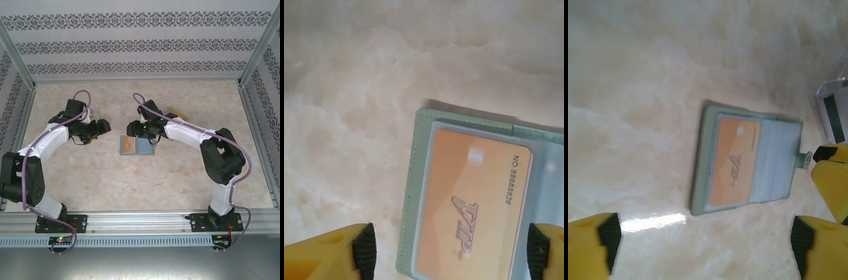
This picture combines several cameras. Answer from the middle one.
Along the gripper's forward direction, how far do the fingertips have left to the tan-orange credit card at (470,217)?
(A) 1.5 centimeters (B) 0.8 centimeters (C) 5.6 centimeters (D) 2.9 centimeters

C

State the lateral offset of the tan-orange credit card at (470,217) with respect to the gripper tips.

Right by 1.0 centimeters

